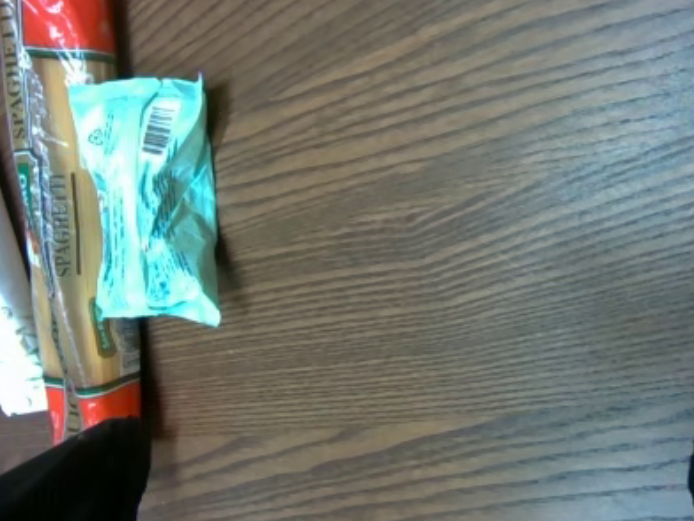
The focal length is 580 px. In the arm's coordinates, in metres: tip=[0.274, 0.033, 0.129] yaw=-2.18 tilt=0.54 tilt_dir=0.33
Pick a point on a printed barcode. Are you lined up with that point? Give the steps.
Printed barcode: at (163, 110)
Going straight down, the gripper lands at: (581, 292)
Offset right in the picture: about -0.198 m
Offset up in the picture: about 0.075 m
Picture right, in the arm's axes = (cos(yaw), sin(yaw)) = (cos(-2.18), sin(-2.18)) = (-0.572, -0.820)
Picture up, in the arm's axes = (-sin(yaw), cos(yaw)) = (0.820, -0.572)
Move = offset right * picture right + offset up * picture up = -0.198 * (-0.572, -0.820) + 0.075 * (0.820, -0.572) = (0.175, 0.119) m
Goal = tip + move = (0.274, 0.033) + (0.175, 0.119) = (0.449, 0.152) m
Length of the move = sqrt(0.175^2 + 0.119^2) = 0.212 m
Lined up (within 0.02 m)? 0.212 >= 0.02, so no
